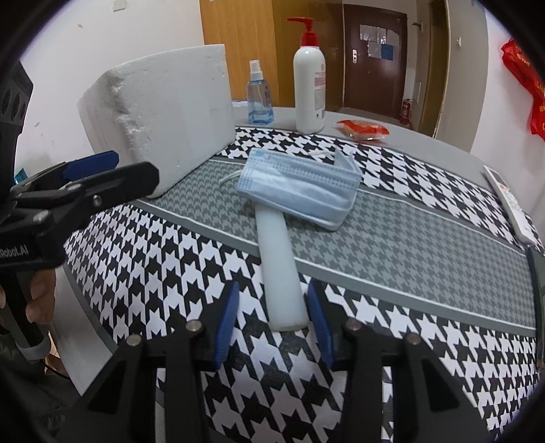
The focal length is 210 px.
> Depth reading at the small blue spray bottle at 259,99?
32 centimeters
> What width must the gripper clear to close on the white foam cylinder at 278,258?
2 centimeters
> I'm wondering how far the small blue spray bottle at 259,99 is from the white foam cylinder at 278,258.
32 centimeters
